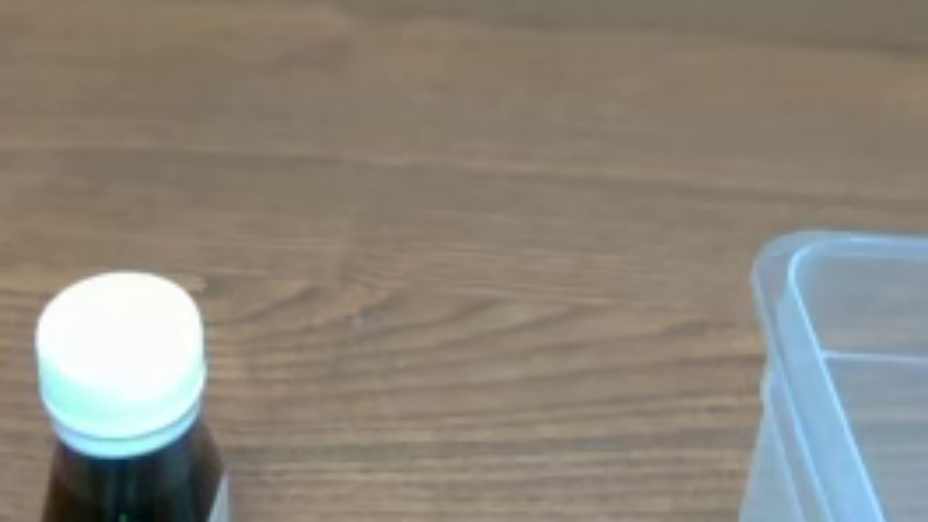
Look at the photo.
Query: Would the white cap near (117, 324) appear on the left or right if this photo were shown mirrored? Format: JSON
Result: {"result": "right"}
Query: Swinging the camera left or right: which one points it more away from the white cap near (117, 324)? Format: JSON
Result: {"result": "right"}
